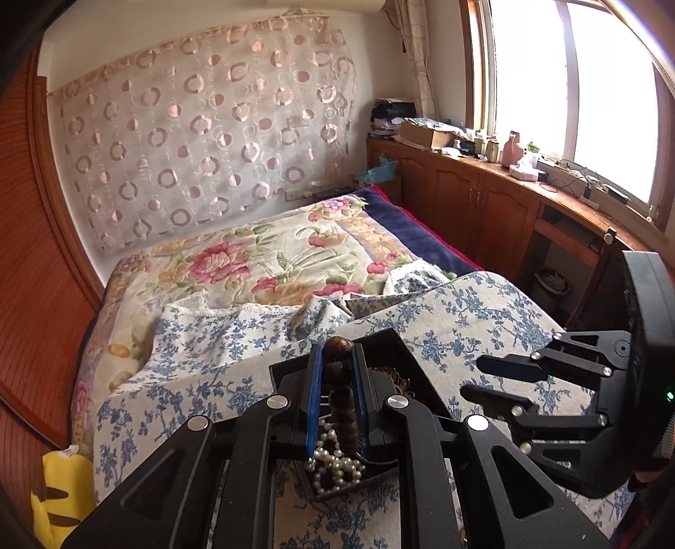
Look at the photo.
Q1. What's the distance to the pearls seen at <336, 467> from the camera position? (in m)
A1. 0.181 m

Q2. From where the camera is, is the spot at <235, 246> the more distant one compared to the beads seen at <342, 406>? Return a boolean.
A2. true

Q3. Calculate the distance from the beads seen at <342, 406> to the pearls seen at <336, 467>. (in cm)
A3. 11.4 cm

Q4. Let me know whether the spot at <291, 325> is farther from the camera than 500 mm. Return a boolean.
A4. true

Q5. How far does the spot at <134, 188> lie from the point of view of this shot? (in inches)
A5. 52.8 in

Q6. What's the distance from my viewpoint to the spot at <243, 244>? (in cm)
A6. 108.9 cm

